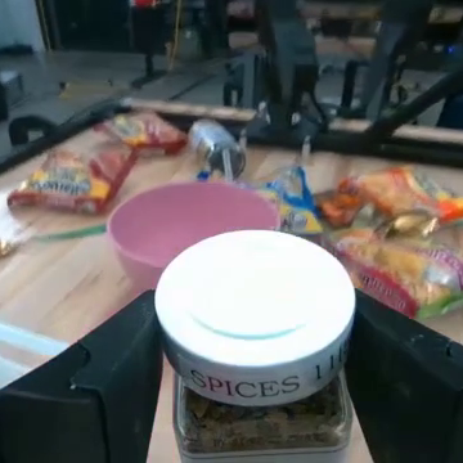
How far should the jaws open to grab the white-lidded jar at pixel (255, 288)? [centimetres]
4.0 centimetres
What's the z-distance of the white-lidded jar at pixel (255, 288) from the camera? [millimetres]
92 millimetres
